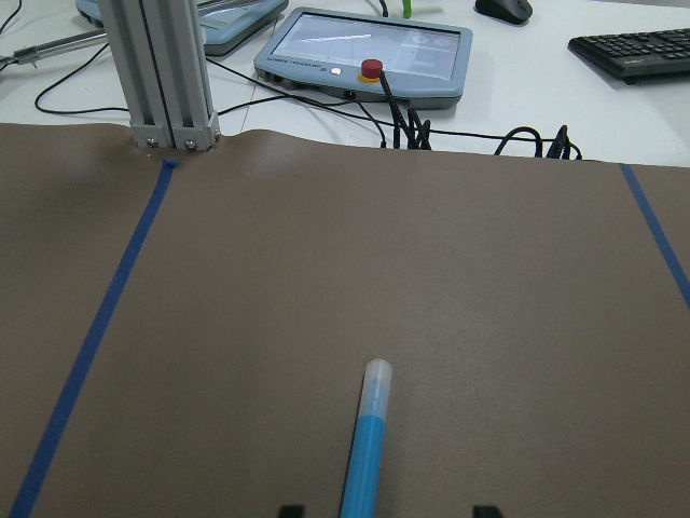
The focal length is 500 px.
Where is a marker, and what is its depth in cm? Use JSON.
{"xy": [368, 445], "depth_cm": 26.2}
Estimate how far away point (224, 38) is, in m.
0.746
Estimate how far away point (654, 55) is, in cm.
77.1
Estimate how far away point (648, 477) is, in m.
0.268
